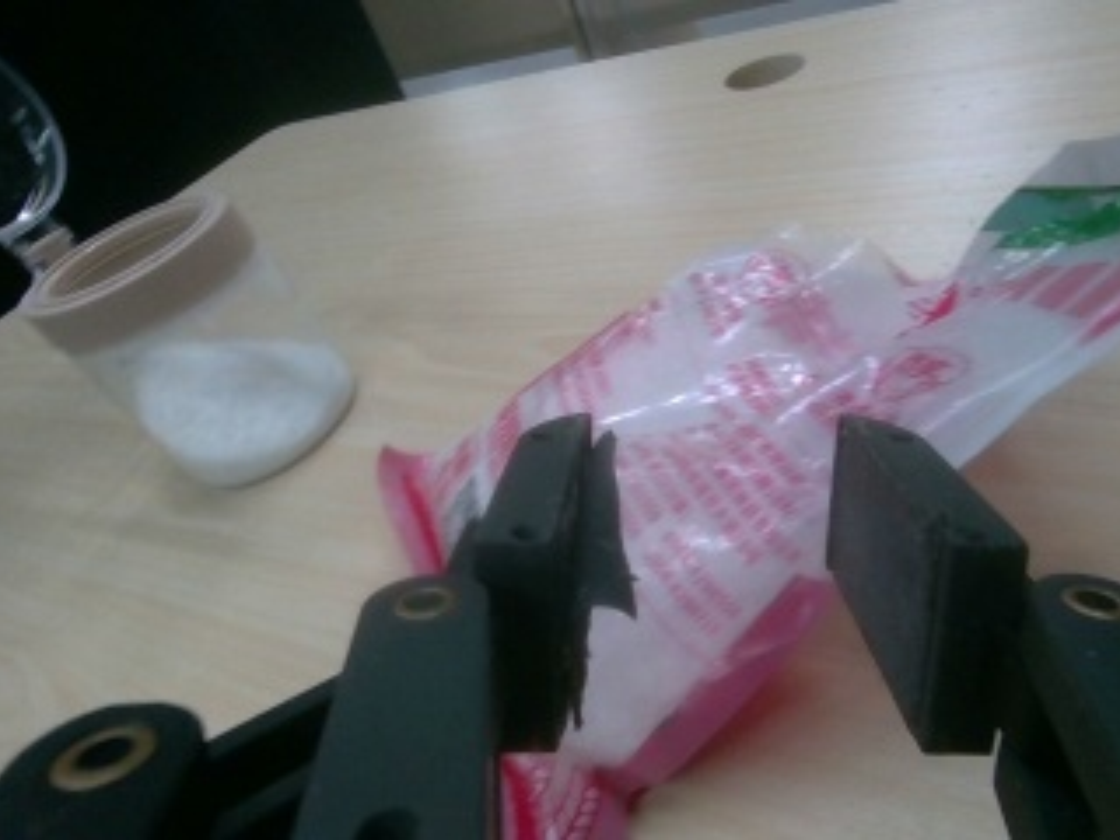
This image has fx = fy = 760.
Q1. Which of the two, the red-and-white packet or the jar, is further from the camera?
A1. The jar.

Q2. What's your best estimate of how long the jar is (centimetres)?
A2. 11 cm.

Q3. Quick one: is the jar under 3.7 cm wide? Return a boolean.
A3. False

